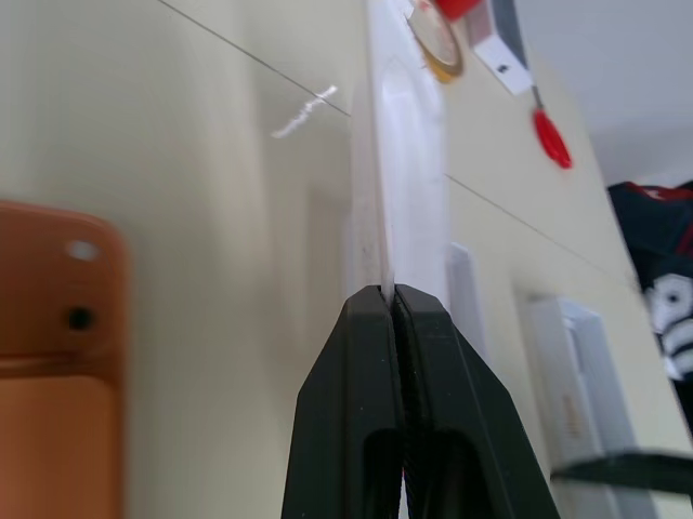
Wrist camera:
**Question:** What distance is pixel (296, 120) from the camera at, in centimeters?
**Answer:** around 23.1 cm

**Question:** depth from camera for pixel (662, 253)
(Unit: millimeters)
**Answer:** around 862 mm

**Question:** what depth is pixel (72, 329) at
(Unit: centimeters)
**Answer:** around 11.9 cm

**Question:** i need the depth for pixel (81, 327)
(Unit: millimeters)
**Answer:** around 121 mm

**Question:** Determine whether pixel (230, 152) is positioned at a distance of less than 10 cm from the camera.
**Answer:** no

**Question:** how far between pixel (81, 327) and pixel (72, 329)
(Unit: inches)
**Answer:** around 0.1 in

